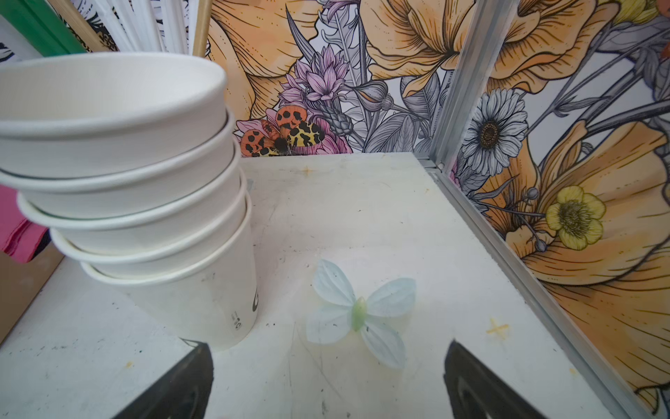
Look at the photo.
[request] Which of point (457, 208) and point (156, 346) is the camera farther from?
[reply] point (457, 208)
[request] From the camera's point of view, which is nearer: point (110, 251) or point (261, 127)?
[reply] point (110, 251)
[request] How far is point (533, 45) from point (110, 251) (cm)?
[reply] 46.9
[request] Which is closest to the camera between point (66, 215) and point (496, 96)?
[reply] point (66, 215)
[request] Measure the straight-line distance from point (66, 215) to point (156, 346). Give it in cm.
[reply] 14.6
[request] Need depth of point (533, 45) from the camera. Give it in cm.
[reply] 30.2
